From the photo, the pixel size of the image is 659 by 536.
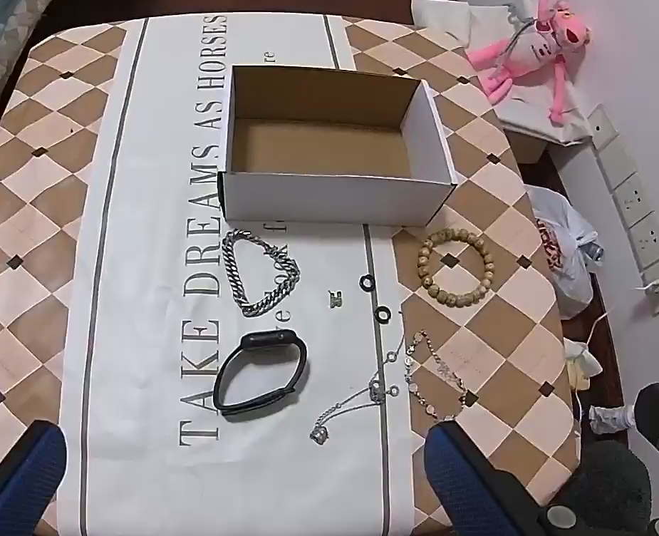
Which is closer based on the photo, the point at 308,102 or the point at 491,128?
the point at 308,102

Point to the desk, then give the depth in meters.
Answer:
(11, 311), 0.292 meters

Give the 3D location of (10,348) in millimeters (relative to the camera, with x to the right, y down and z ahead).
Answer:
(-255, 63, 280)

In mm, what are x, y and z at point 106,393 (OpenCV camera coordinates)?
(-164, 93, 286)

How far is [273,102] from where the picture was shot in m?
0.392

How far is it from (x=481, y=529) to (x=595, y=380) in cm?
96.5

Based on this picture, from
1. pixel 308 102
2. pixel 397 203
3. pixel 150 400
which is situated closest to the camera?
pixel 150 400

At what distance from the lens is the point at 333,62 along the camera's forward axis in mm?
466

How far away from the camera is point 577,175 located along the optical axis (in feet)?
2.990

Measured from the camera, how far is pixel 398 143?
426mm

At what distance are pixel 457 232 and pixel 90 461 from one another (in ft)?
1.193

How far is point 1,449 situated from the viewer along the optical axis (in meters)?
0.247

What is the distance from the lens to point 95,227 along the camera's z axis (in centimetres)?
33.7

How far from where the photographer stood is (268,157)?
39.3 centimetres

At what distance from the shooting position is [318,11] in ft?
4.001

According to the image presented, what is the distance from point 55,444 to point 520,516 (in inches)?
4.29

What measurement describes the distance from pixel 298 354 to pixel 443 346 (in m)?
0.122
